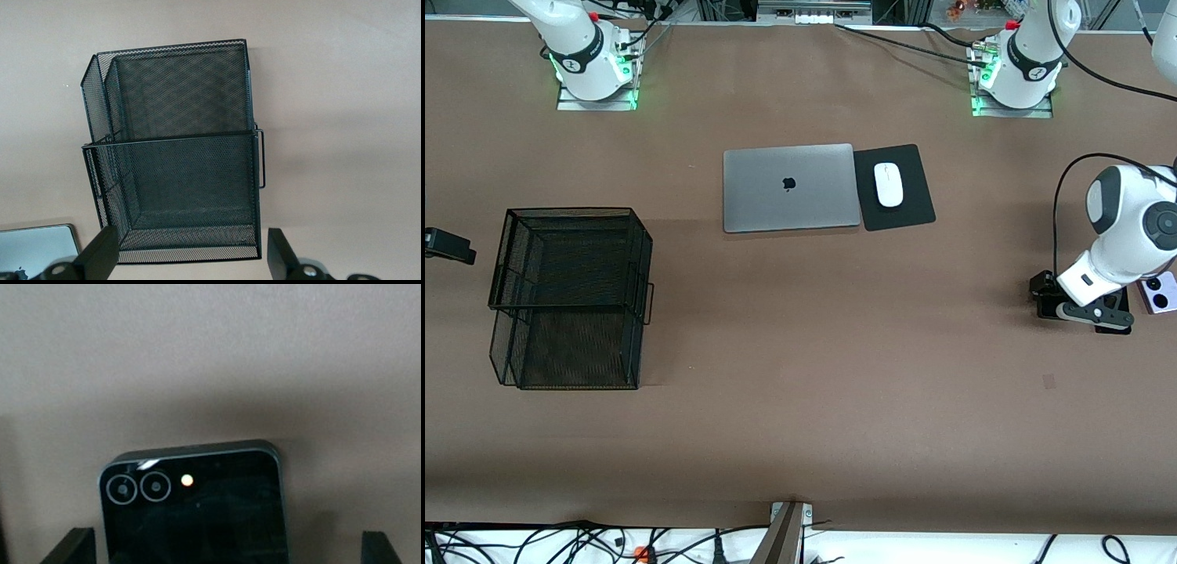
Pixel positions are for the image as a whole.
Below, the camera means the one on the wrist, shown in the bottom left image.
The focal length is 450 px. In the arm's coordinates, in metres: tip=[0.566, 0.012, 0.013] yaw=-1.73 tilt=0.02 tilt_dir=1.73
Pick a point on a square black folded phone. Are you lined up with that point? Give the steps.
Square black folded phone: pixel (199, 543)
Going straight down, the gripper lands at: (231, 533)
Gap right in the image ≈ -0.012 m
Gap up in the image ≈ -0.004 m
Image right, in the arm's axes = (cos(yaw), sin(yaw)) = (cos(-1.73), sin(-1.73)) = (-0.159, -0.987)
Image up, in the arm's axes = (-sin(yaw), cos(yaw)) = (0.987, -0.159)
Move = gap right × image right + gap up × image up = -0.012 × (-0.159, -0.987) + (-0.004) × (0.987, -0.159) = (-0.002, 0.012) m
New position = tip + move = (0.566, 0.012) + (-0.002, 0.012) = (0.564, 0.024) m
Distance to move = √((-0.002)² + 0.012²) = 0.012 m
Lined up (within 0.02 m)? 0.012 < 0.02, so yes
